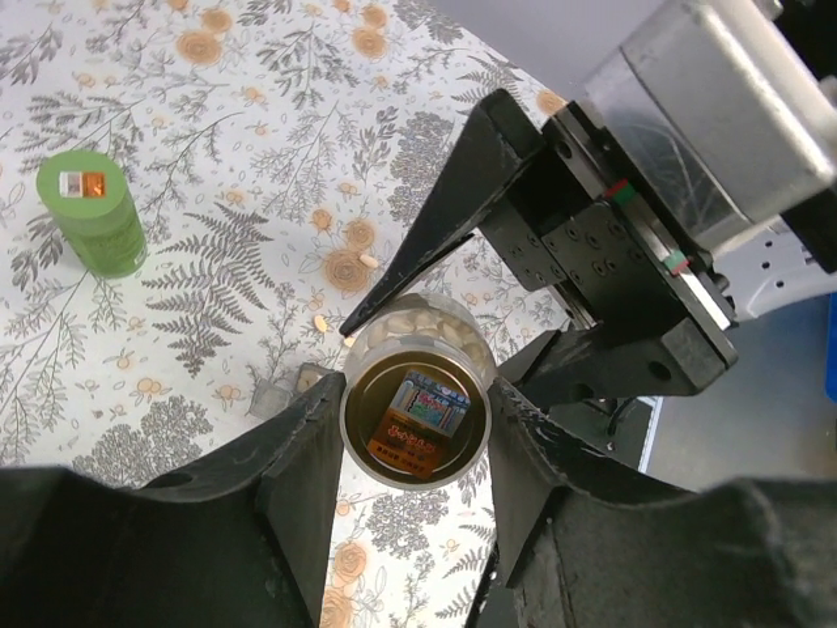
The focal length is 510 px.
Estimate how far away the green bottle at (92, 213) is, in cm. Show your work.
Physical size ≈ 5.4 cm
Opposite edges: (62, 233), (129, 191)
Size in pixels = √((129 − 62)² + (233 − 191)²) = 79 px
Distance from the camera = focal length × physical size ÷ size in pixels = 510 × 5.4 ÷ 79 = 34.9 cm
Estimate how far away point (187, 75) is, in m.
0.484
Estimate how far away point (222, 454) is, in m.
0.085
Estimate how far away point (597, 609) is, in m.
0.063
